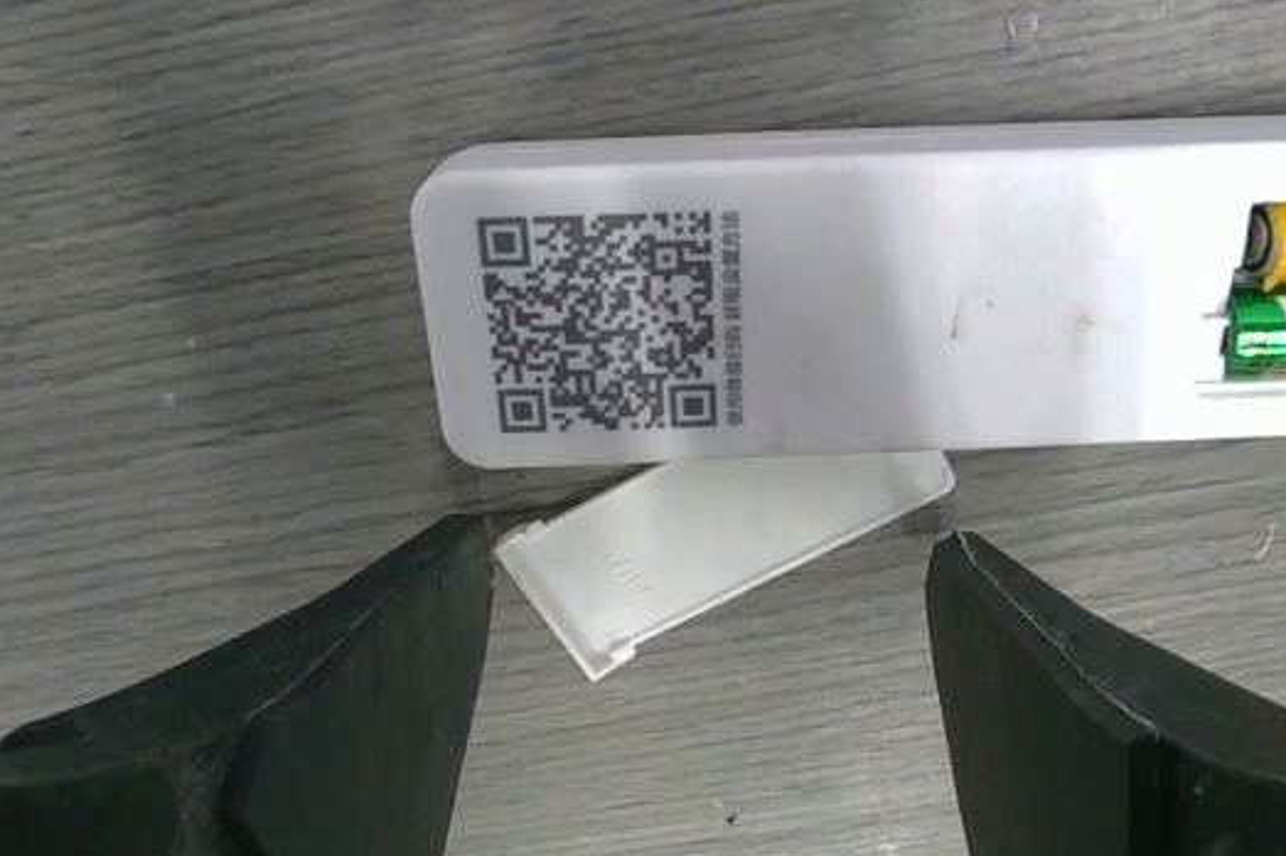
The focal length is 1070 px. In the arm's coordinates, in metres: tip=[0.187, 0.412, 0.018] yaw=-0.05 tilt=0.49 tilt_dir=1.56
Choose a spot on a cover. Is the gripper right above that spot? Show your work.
Cover: at (724, 544)
Where the gripper would land: (708, 538)
Offset right in the image ≈ 0.002 m
Offset up in the image ≈ -0.001 m
Image right, in the arm's axes = (cos(yaw), sin(yaw)) = (cos(-0.05), sin(-0.05)) = (0.999, -0.050)
Image up, in the arm's axes = (-sin(yaw), cos(yaw)) = (0.050, 0.999)
Move = offset right × image right + offset up × image up = 0.002 × (0.999, -0.050) + (-0.001) × (0.050, 0.999) = (0.002, -0.001) m
Goal = tip + move = (0.187, 0.412) + (0.002, -0.001) = (0.189, 0.411) m
Distance to move = √(0.002² + (-0.001)²) = 0.002 m
Lined up (within 0.02 m)? 0.002 < 0.02, so yes
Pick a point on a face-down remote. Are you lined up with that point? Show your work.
Face-down remote: at (861, 289)
Where the gripper would land: (708, 538)
Offset right in the image ≈ 0.018 m
Offset up in the image ≈ 0.043 m
Image right, in the arm's axes = (cos(yaw), sin(yaw)) = (cos(-0.05), sin(-0.05)) = (0.999, -0.050)
Image up, in the arm's axes = (-sin(yaw), cos(yaw)) = (0.050, 0.999)
Move = offset right × image right + offset up × image up = 0.018 × (0.999, -0.050) + 0.043 × (0.050, 0.999) = (0.020, 0.042) m
Goal = tip + move = (0.187, 0.412) + (0.020, 0.042) = (0.207, 0.454) m
Distance to move = √(0.020² + 0.042²) = 0.047 m
Lined up (within 0.02 m)? 0.047 ≥ 0.02, so no
